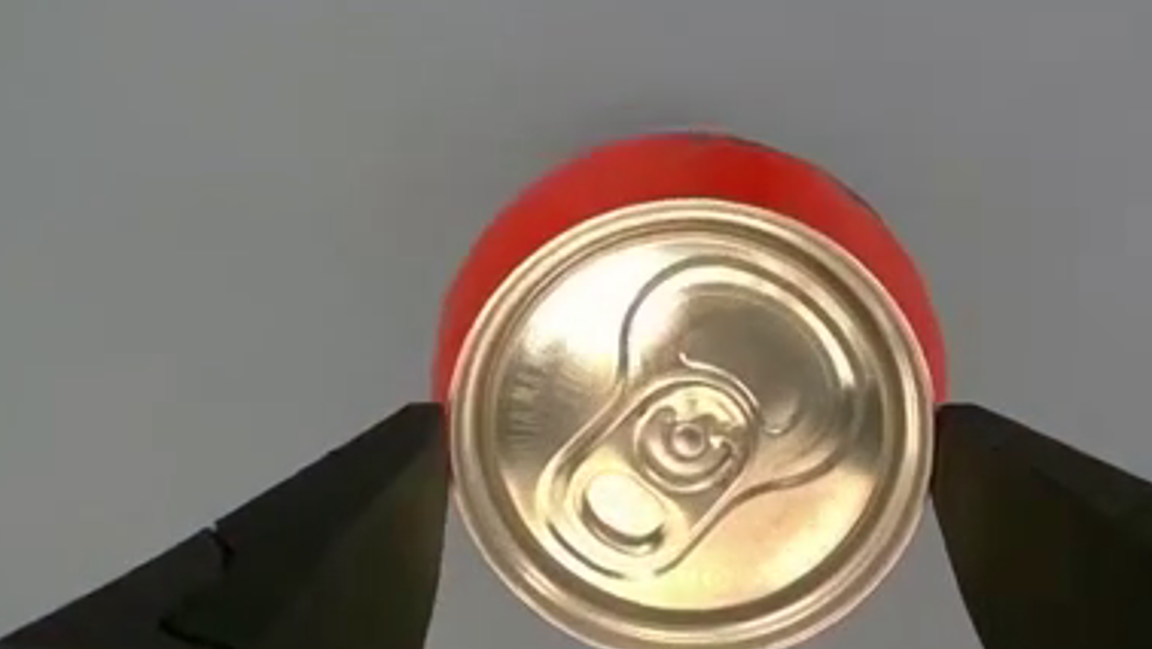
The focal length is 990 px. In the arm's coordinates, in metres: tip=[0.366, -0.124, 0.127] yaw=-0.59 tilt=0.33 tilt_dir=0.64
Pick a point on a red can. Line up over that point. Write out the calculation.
Red can: pixel (690, 437)
Spot straight below the gripper: (675, 431)
Gap right in the image: about 0.003 m
Gap up in the image: about -0.001 m
Image right, in the arm's axes = (cos(yaw), sin(yaw)) = (cos(-0.59), sin(-0.59)) = (0.831, -0.556)
Image up, in the arm's axes = (-sin(yaw), cos(yaw)) = (0.556, 0.831)
Move = gap right * image right + gap up * image up = 0.003 * (0.831, -0.556) + (-0.001) * (0.556, 0.831) = (0.002, -0.002) m
Goal = tip + move = (0.366, -0.124) + (0.002, -0.002) = (0.368, -0.126) m
Distance to move = sqrt(0.002^2 + (-0.002)^2) = 0.003 m
Lined up before the move (within 0.02 m)? 0.003 < 0.02, so yes
